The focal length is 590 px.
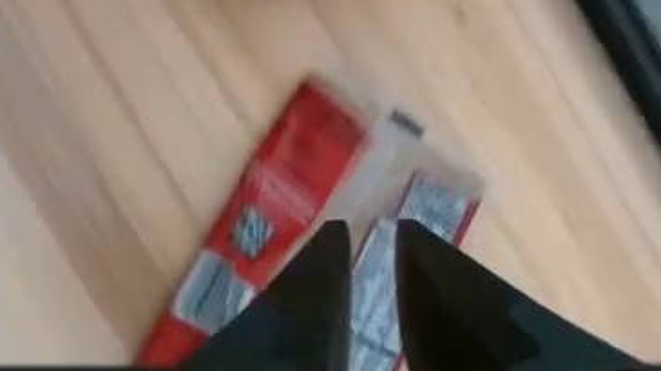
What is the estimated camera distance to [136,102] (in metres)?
0.24

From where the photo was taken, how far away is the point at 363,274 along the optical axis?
25.8 cm

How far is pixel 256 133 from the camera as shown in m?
0.26

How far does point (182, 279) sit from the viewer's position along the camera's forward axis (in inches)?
9.66

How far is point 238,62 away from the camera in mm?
255

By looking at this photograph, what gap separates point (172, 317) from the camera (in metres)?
0.24

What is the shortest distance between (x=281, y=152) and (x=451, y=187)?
8.3 centimetres

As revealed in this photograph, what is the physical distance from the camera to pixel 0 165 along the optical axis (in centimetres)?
22.6

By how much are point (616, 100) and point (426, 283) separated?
10.74 inches

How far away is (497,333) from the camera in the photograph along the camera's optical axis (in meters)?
0.07

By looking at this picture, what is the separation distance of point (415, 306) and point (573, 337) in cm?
2.9

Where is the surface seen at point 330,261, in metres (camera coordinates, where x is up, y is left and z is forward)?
(-0.011, 0.000, 0.087)

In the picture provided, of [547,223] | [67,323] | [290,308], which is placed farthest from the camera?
[547,223]

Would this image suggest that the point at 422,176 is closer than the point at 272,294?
No

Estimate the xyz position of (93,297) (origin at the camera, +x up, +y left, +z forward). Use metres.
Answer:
(-0.044, 0.094, 0.236)

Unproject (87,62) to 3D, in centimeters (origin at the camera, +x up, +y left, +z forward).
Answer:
(5.1, 10.0, 23.7)

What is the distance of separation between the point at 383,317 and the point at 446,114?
10.0 cm

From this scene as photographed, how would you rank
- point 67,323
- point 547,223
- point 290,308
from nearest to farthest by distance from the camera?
point 290,308 → point 67,323 → point 547,223

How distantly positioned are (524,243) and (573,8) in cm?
12.9

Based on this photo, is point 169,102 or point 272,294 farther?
point 169,102

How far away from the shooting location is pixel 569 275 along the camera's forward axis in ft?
0.97

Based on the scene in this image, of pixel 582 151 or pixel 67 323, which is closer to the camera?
pixel 67 323

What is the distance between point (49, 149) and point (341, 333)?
19.5 cm
